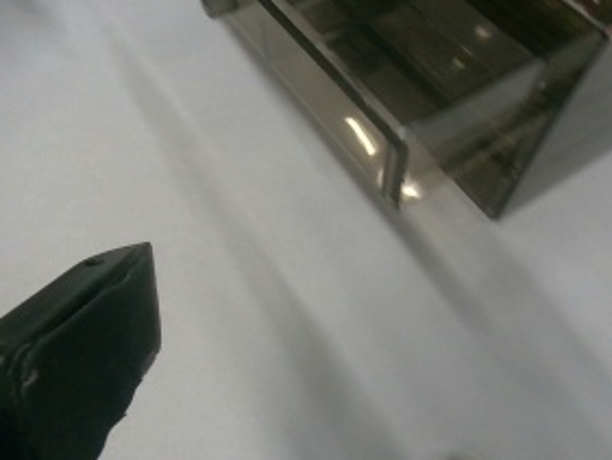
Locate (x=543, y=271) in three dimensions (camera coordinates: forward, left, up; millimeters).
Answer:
(204, -106, -19)

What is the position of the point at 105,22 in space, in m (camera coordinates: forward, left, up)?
(0.300, 0.123, 0.127)

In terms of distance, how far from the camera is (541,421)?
0.173m

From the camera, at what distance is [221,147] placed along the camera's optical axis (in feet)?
0.811

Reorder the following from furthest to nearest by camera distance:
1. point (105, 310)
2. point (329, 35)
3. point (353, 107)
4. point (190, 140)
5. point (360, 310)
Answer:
point (329, 35), point (190, 140), point (360, 310), point (353, 107), point (105, 310)

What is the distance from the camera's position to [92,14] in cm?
30.5

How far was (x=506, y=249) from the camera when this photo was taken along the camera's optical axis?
0.211 meters

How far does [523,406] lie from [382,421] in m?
0.055

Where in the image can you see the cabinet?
[443, 94]

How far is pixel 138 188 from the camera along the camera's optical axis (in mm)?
236

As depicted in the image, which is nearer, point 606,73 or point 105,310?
point 105,310

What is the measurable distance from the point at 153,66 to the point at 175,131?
5.3 centimetres

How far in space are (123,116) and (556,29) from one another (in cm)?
21.1

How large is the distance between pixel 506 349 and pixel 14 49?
0.315 m

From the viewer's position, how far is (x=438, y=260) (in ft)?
0.688

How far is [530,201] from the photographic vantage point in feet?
0.731

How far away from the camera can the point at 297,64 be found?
15.4cm

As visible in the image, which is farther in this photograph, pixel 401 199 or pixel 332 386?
pixel 332 386
